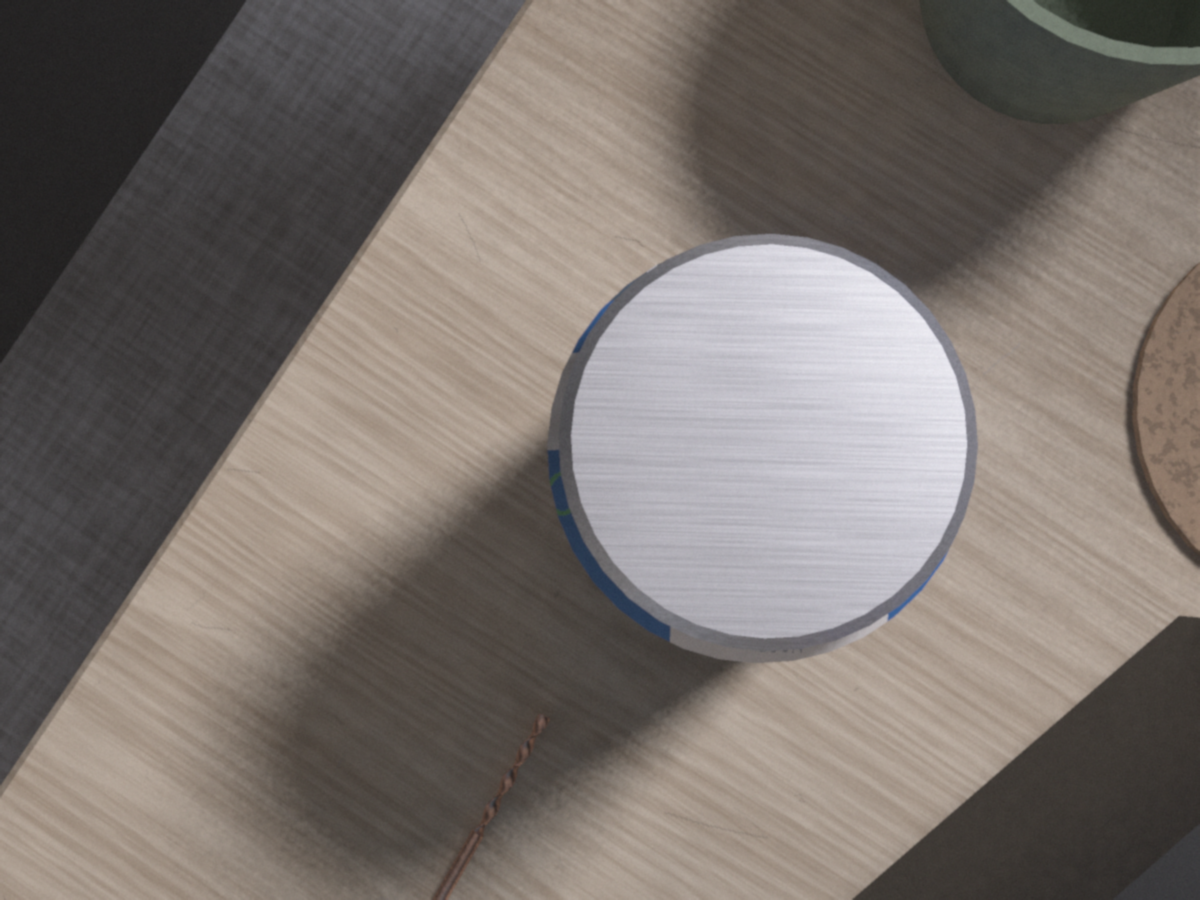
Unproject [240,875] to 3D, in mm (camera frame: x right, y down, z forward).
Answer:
(-81, 96, 392)

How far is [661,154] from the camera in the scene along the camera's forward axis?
400mm

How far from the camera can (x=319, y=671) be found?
1.293 feet

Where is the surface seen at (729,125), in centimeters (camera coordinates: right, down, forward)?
(3.0, -7.5, 40.0)

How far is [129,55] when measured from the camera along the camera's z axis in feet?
3.588

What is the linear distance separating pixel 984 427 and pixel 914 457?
14.2cm

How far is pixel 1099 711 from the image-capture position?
370 millimetres

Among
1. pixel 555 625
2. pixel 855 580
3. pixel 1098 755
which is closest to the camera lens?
pixel 855 580

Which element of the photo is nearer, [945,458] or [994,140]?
[945,458]

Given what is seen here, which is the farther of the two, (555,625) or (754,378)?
(555,625)

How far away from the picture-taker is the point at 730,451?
10.19 inches

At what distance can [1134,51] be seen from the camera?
0.306m

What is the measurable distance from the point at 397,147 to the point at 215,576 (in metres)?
0.839

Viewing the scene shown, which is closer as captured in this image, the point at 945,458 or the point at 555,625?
the point at 945,458

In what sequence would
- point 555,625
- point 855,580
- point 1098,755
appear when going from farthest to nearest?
point 555,625
point 1098,755
point 855,580

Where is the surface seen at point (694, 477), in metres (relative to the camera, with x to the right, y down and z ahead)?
(0.014, 0.004, 0.259)

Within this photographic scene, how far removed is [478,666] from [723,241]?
0.160m

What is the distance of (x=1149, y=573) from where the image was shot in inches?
15.38

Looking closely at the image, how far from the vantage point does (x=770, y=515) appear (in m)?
0.258

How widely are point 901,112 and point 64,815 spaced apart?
0.818 ft

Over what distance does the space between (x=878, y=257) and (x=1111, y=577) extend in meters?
0.089

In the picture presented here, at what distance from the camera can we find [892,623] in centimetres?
39.1

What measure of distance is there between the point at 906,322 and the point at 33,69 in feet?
2.772
